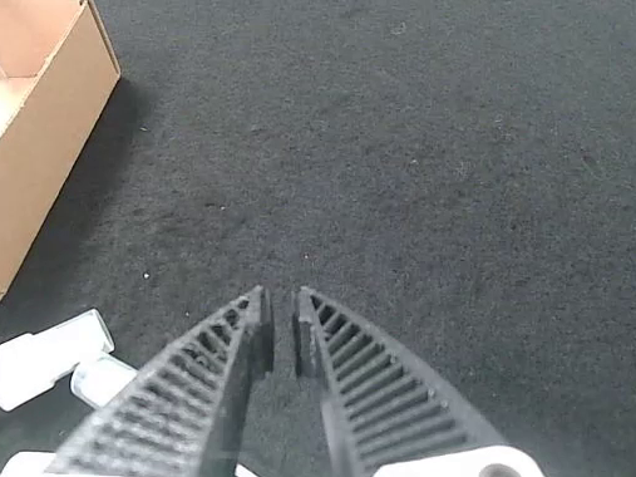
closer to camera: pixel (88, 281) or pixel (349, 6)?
Pixel (88, 281) is in front.
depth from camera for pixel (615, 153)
It's 25.6 cm away.
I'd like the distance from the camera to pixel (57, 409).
21.0 cm, roughly.
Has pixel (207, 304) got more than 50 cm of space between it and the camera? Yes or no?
No.
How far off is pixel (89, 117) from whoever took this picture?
Estimated at 28.7 cm.
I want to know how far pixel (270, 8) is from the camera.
33.5 cm from the camera.
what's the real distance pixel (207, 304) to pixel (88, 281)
roughly 5.4 cm
